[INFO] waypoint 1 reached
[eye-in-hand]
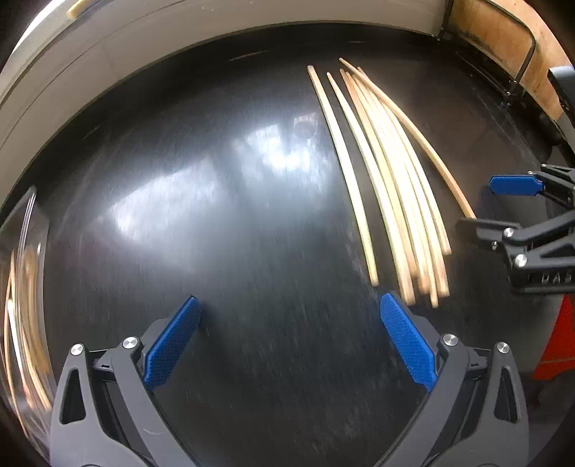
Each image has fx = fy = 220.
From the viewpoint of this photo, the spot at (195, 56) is 21 cm away.
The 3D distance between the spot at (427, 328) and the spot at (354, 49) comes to 36 cm.
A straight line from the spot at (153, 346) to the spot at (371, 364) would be 10 cm long.
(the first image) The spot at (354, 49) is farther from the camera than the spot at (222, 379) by 15 cm.
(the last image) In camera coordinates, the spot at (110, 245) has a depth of 12 cm.
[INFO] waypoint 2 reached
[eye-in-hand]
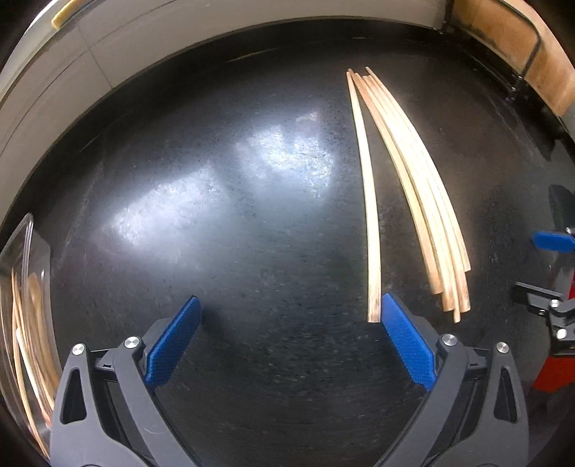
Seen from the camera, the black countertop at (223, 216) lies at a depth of 14 cm.
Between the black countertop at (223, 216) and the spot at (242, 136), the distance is 7 cm.
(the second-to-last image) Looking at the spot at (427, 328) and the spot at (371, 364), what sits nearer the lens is the spot at (427, 328).
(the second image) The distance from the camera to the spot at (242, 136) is 16 cm.
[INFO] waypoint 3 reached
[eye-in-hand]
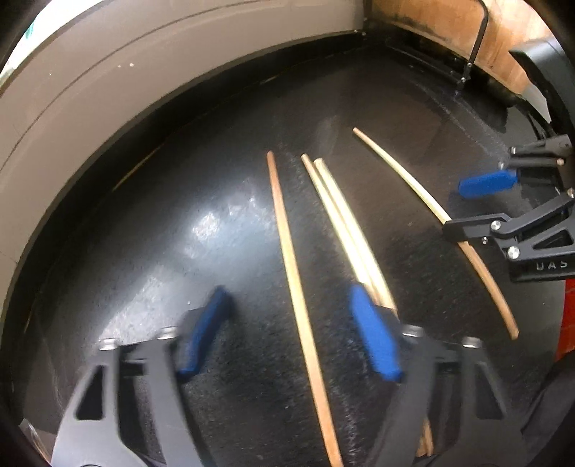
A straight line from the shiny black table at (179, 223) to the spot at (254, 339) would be 9 cm long.
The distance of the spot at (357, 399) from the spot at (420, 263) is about 9 cm.
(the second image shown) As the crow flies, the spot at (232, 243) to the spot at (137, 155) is 14 cm.
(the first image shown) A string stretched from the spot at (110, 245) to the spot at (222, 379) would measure 12 cm.
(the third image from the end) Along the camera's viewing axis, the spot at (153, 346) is 6 cm out.
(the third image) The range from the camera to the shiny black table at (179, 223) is 14 cm.
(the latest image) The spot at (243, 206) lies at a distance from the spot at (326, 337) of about 10 cm.
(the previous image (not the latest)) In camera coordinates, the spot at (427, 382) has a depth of 5 cm.
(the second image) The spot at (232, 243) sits 13 cm from the camera.
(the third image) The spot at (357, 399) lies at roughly 9 cm from the camera.
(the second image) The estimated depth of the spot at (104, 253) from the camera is 13 cm.
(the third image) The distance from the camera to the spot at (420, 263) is 13 cm.
